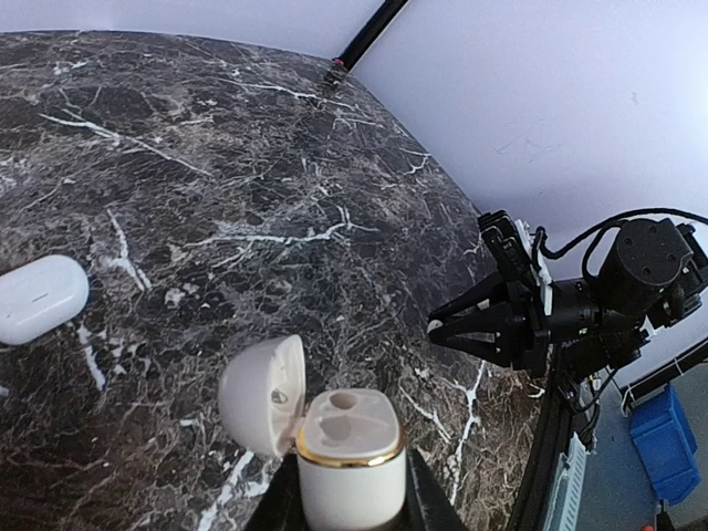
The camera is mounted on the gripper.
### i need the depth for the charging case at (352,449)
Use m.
0.066 metres

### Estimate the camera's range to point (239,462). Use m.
0.193 metres

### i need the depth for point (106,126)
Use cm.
27.0 centimetres

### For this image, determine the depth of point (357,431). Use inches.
2.8 inches

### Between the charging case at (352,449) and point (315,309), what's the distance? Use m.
0.237 metres

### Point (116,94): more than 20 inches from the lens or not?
nope

